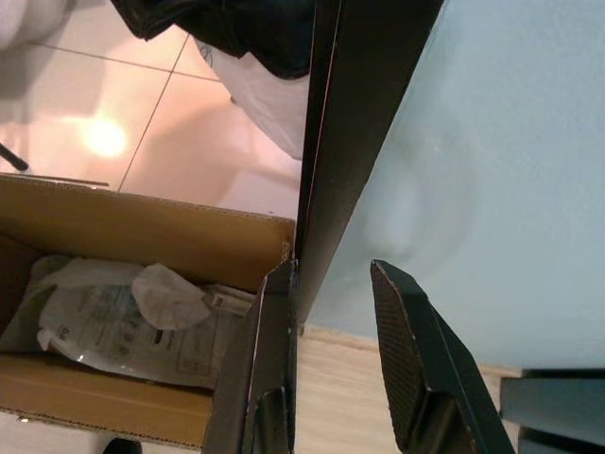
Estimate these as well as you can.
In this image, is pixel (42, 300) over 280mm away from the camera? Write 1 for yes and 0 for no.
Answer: 1
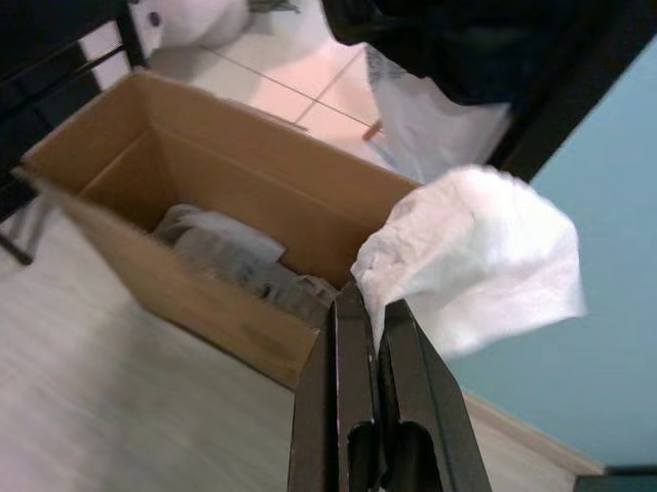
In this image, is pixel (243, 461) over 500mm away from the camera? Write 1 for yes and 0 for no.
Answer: 1
